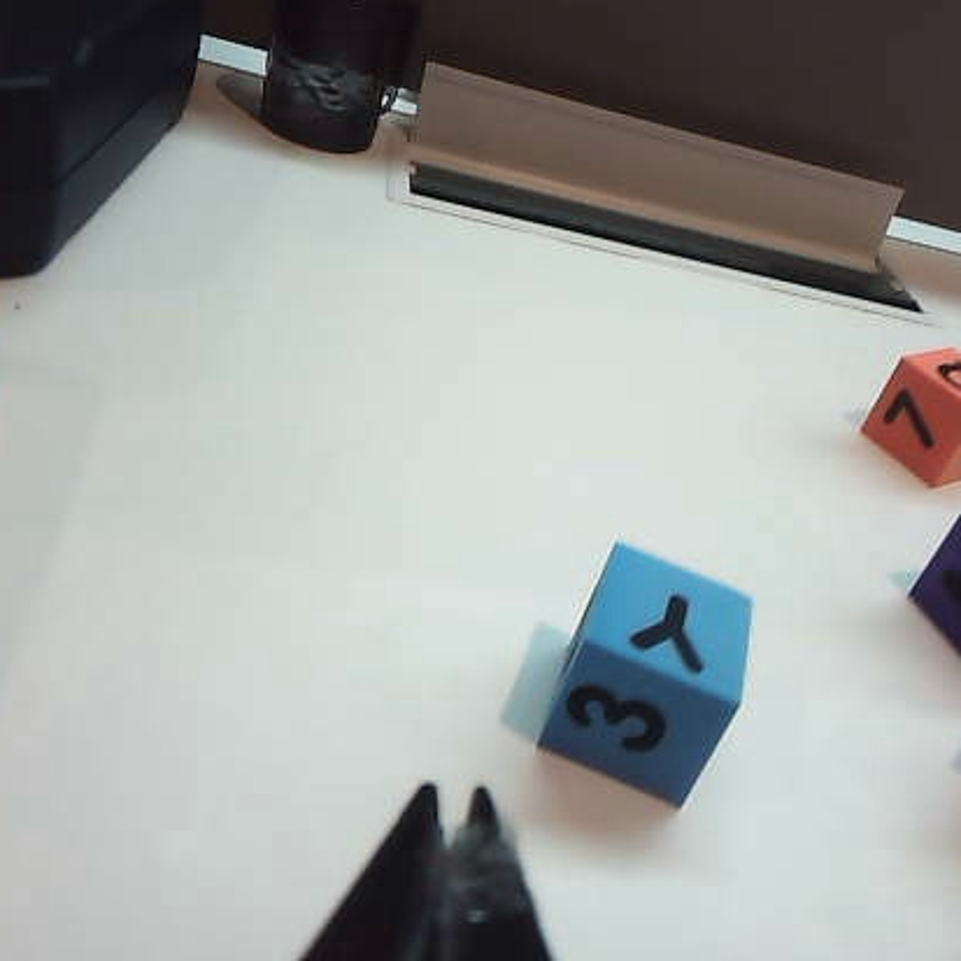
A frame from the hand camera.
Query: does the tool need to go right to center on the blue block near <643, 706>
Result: Yes
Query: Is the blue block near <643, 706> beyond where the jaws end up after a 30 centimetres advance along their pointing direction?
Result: No
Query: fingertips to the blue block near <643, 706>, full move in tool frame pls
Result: Right: 3.5 centimetres, down: 15.5 centimetres and forward: 17.1 centimetres
